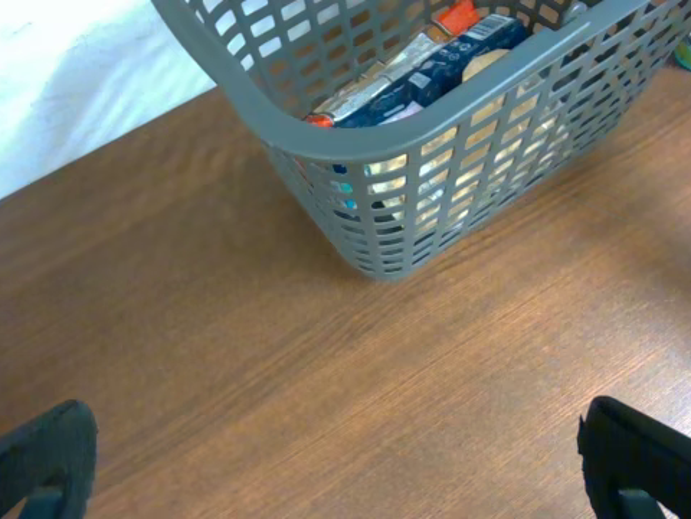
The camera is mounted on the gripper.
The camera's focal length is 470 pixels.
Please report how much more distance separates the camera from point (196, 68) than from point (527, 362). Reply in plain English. I'd say 189 mm.
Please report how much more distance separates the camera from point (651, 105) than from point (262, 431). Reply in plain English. I'd say 112 mm.
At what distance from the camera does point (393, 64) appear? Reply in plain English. Roughly 533 mm from the viewpoint.
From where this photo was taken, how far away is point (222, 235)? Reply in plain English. Somewhere near 539 mm.
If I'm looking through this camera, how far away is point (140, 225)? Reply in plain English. About 560 mm.
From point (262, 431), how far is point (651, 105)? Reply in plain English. Around 571 mm, point to point.
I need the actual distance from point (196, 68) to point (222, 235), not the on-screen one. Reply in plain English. About 247 mm.
